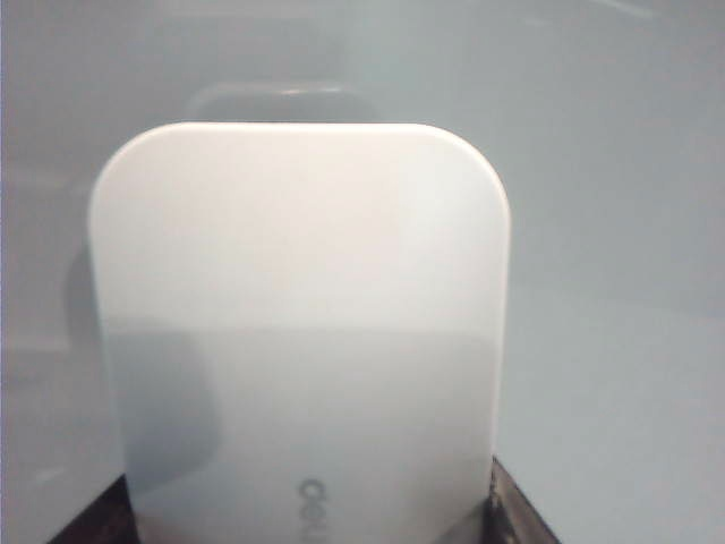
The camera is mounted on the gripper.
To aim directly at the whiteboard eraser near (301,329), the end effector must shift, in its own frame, up.
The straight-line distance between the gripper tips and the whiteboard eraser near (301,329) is 3 cm.
